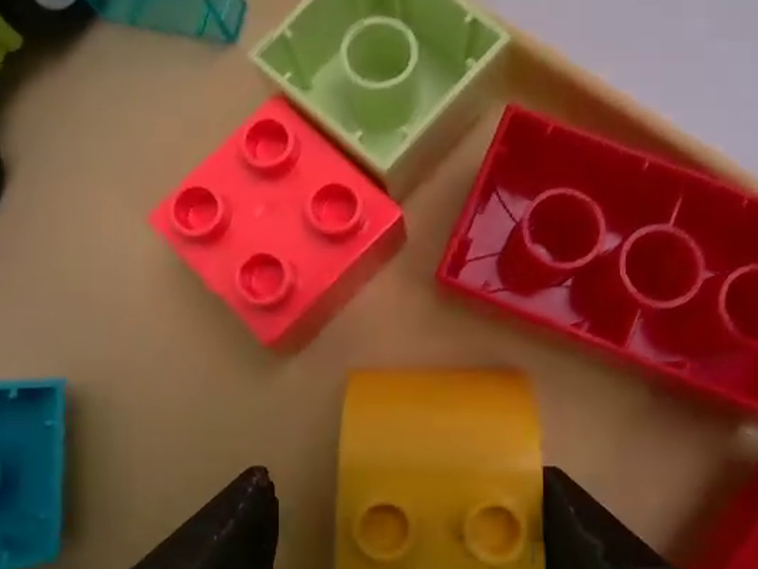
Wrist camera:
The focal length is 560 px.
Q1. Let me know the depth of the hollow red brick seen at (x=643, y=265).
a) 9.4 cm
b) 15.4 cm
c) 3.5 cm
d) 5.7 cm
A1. a) 9.4 cm

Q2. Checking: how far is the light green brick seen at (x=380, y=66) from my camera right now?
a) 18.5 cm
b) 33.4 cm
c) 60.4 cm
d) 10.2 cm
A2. d) 10.2 cm

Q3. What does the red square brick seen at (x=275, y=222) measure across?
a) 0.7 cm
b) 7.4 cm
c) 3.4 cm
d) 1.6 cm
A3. c) 3.4 cm

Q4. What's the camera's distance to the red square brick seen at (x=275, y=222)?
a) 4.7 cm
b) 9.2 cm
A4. b) 9.2 cm

